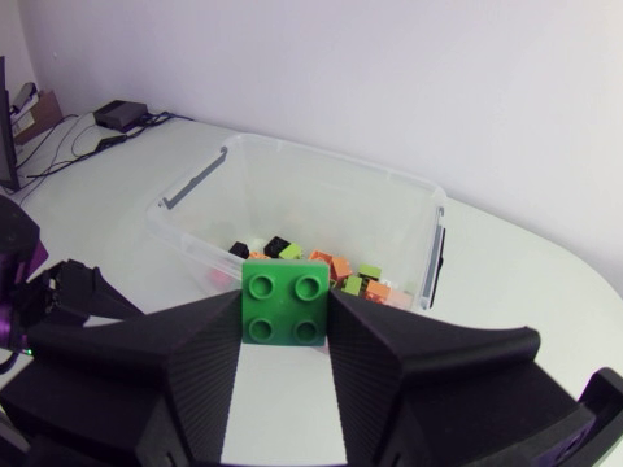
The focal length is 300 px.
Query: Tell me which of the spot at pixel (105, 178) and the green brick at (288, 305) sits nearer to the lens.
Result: The green brick at (288, 305).
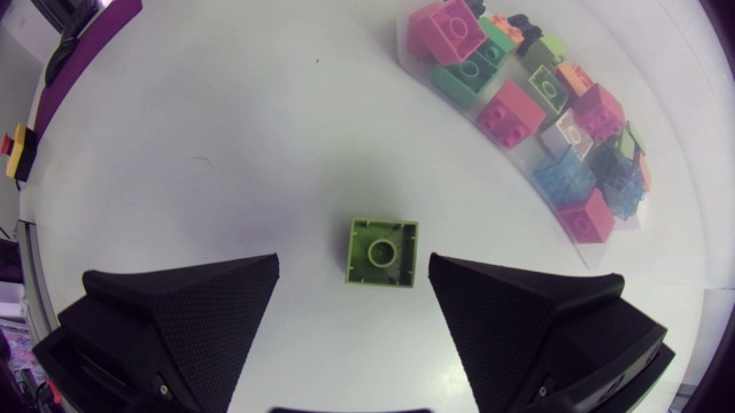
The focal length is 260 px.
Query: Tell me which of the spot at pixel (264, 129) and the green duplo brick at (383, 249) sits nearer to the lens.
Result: The green duplo brick at (383, 249).
